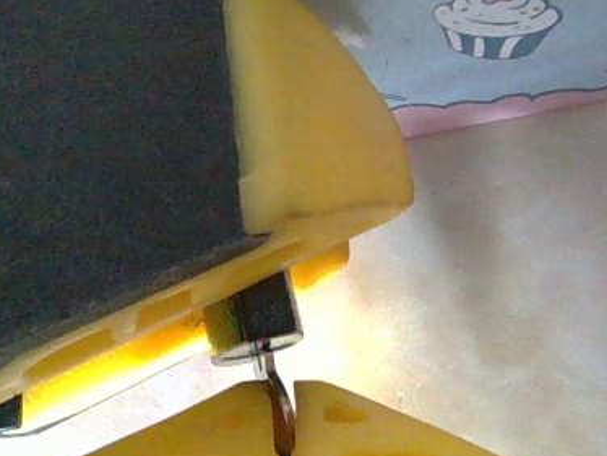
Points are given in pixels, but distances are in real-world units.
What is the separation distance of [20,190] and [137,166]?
0.035ft

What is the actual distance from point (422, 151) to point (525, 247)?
30 mm

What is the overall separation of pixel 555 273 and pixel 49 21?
0.084m

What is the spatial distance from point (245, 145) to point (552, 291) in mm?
63

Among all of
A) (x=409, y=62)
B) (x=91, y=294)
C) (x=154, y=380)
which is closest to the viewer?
(x=91, y=294)

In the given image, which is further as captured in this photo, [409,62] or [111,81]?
[409,62]

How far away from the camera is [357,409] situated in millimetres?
83

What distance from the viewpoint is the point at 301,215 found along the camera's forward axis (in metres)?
0.067

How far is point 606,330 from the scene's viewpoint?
0.322 ft

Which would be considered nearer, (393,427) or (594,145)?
(393,427)

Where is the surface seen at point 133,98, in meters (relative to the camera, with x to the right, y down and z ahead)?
(-0.017, -0.013, 0.061)

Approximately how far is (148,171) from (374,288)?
0.075 metres

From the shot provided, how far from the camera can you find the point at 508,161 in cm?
11.7

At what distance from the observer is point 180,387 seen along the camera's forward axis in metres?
0.156

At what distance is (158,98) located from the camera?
0.063 m

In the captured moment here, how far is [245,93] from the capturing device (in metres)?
0.068

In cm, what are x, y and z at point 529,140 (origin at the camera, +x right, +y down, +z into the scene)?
(4.0, -1.6, 11.5)

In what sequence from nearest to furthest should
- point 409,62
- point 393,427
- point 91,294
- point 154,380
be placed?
point 91,294
point 393,427
point 409,62
point 154,380

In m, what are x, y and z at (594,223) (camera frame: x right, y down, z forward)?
(0.046, -0.001, 0.104)

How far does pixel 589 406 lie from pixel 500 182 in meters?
0.040

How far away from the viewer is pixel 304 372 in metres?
0.133

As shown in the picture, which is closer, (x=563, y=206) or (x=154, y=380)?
(x=563, y=206)

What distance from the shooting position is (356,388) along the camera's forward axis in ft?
0.406
